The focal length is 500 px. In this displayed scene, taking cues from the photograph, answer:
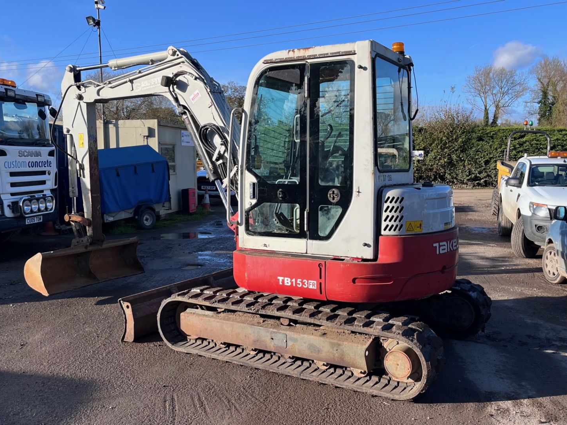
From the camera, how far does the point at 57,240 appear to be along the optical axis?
1199cm

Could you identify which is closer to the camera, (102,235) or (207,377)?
(207,377)

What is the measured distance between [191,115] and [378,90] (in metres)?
2.54

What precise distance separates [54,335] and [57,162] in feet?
22.7

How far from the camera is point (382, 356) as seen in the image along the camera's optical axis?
13.8ft

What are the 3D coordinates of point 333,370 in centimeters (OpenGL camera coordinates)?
(43, -137, -435)

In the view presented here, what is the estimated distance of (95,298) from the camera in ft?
23.5

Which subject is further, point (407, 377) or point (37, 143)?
point (37, 143)

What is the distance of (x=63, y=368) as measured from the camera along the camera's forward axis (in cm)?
484

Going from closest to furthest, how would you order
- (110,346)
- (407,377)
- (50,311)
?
1. (407,377)
2. (110,346)
3. (50,311)

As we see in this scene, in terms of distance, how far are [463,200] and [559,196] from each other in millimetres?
10643

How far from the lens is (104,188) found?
12534 mm

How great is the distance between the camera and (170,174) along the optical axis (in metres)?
16.3

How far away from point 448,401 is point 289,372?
1.34 m

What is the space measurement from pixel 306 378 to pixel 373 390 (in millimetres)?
593

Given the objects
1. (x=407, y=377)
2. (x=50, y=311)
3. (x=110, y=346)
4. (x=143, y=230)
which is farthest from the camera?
(x=143, y=230)

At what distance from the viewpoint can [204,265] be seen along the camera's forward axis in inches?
363

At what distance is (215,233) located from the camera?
43.3ft

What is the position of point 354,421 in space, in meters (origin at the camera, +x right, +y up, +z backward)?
(0.55, -1.60, -3.85)

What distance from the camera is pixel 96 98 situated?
6935 millimetres

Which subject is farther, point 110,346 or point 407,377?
point 110,346

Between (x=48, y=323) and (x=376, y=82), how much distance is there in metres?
4.78

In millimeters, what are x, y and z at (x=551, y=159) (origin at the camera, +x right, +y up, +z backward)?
(5707, 1118, -10658)
